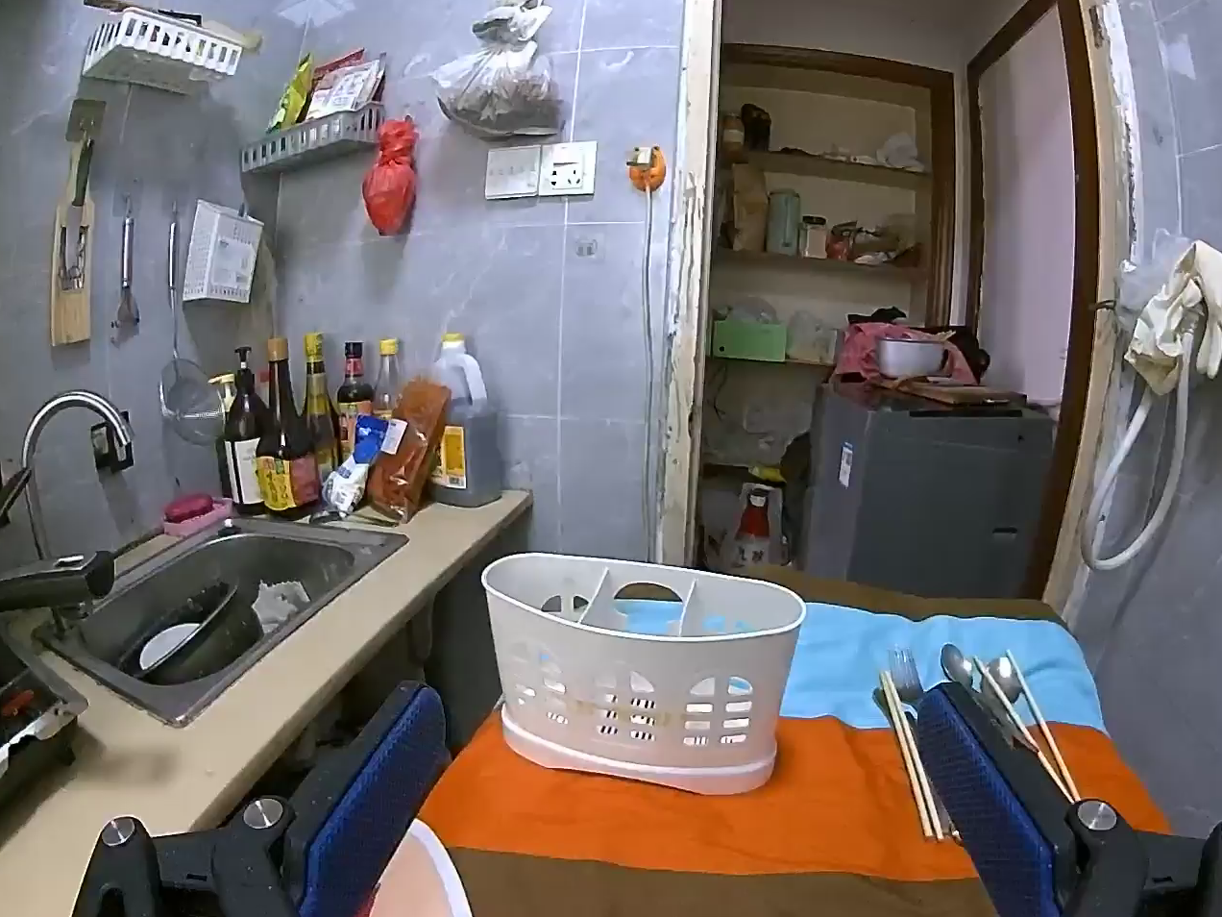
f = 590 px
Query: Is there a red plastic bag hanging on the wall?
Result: Yes, a knotted red plastic bag hangs on the tiled wall.
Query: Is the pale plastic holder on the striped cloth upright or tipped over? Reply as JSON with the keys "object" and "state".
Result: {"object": "plastic holder", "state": "upright"}
Query: How wide must the gripper open to fit around the white caddy at (644, 673)?
Result: about 0.175 meters
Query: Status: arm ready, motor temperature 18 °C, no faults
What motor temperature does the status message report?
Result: The status message reports a motor temperature of 18 °C.
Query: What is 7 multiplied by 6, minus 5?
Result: It is 37.
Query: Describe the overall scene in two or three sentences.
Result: This is a small kitchen with grey tiled walls, a counter with a metal sink on the left, and bottles lined up at the back of the counter. Two dark gripper fingers with blue pads reach in from the bottom, over a striped cloth holding a pale plastic holder and some utensils. Through a doorway there are shelves full of household items and a dark grey appliance.
